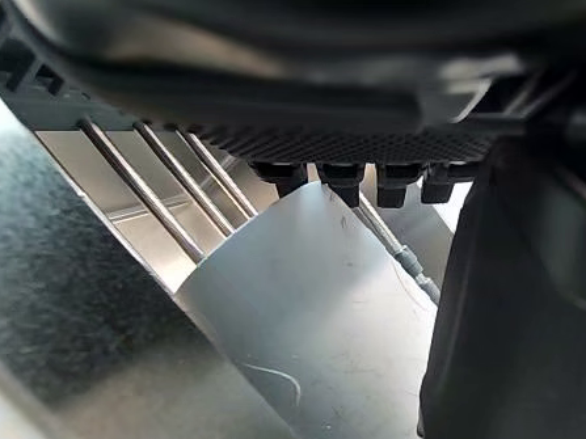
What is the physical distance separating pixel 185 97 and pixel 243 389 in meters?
0.043

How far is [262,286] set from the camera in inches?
3.90

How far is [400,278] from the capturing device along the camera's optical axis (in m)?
0.111

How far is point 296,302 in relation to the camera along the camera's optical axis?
0.098 meters

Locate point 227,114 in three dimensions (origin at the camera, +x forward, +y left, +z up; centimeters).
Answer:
(5.8, 0.9, 1.4)

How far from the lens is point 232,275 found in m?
0.100

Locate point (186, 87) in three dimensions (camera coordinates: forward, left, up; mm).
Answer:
(54, 13, 16)

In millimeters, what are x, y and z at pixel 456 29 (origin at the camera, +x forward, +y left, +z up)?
(42, -18, 20)

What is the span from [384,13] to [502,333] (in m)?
0.040

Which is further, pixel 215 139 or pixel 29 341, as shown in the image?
pixel 215 139

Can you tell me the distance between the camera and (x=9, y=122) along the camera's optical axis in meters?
0.064

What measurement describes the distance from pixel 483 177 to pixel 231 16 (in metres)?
0.036

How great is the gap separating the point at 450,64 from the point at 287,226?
0.068 m

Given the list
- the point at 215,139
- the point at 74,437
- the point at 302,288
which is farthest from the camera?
the point at 302,288

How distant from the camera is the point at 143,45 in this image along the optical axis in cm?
5.1

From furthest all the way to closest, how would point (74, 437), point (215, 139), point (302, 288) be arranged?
point (302, 288) → point (215, 139) → point (74, 437)

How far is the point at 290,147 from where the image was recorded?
0.081 metres

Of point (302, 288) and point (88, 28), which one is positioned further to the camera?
point (302, 288)

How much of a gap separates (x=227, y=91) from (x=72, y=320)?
0.033 metres

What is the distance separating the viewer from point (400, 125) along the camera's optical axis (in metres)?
0.055

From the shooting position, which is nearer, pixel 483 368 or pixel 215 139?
pixel 483 368

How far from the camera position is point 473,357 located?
0.165ft
